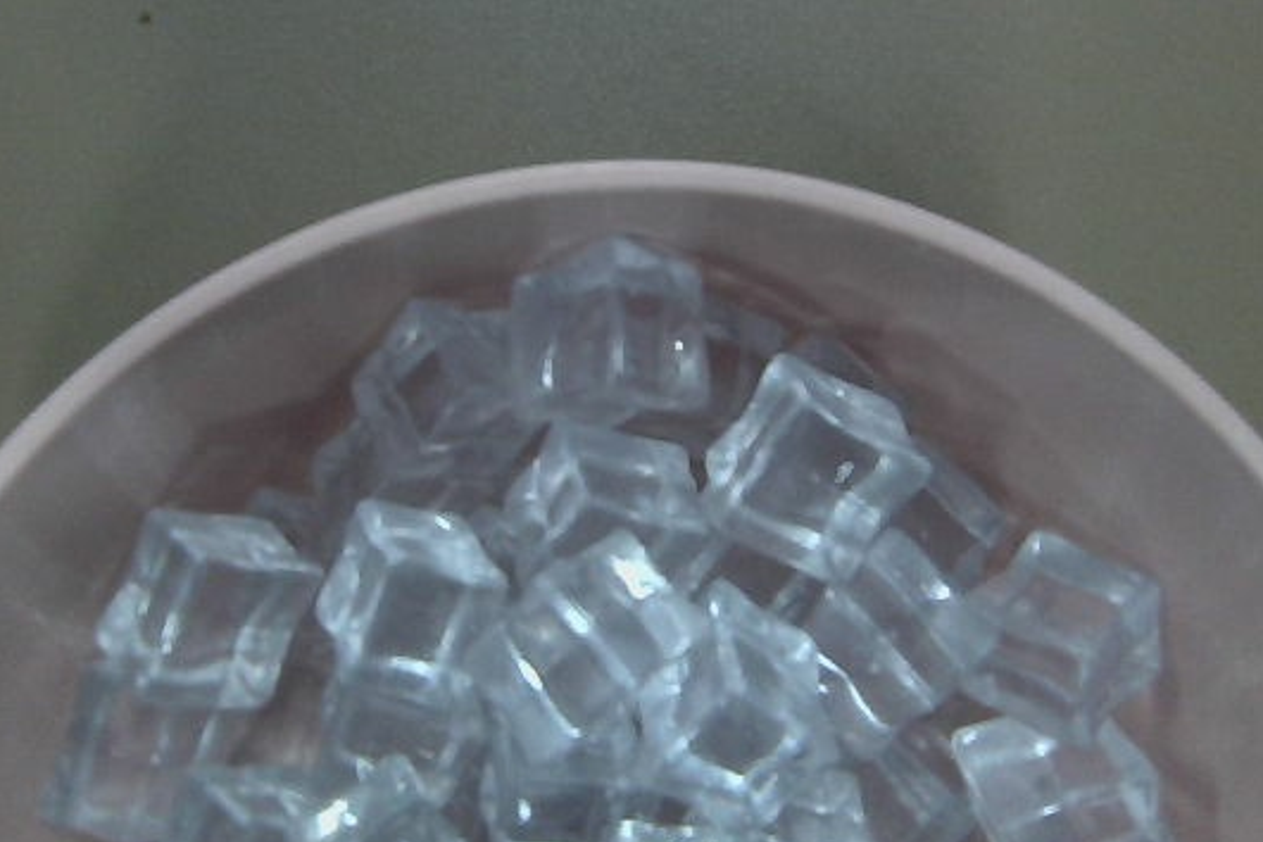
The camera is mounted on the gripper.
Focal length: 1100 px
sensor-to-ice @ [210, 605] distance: 16.6 cm
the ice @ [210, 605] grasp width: 2.6 cm
